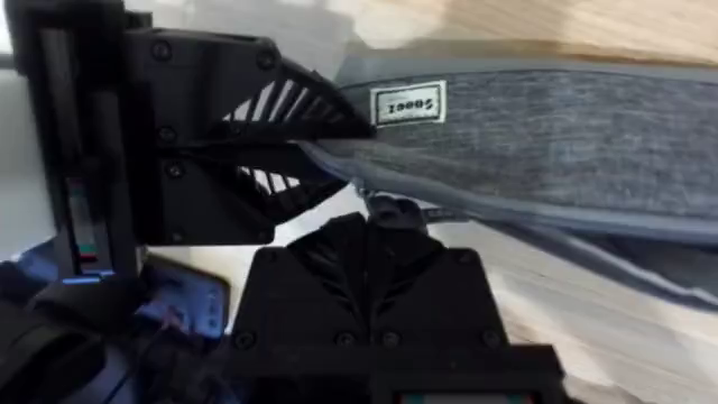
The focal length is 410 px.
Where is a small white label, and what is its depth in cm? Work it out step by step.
Pixel: (407, 104)
Opposite edges: (371, 106), (445, 101)
Apparent size = √((445 − 371)² + (106 − 101)²) = 74 px
Actual size ≈ 3.6 cm
Distance = focal length × actual size ÷ apparent size = 410 × 3.6 ÷ 74 = 19.9 cm
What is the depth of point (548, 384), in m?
0.094
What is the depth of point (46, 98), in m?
0.128
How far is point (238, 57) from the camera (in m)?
0.148
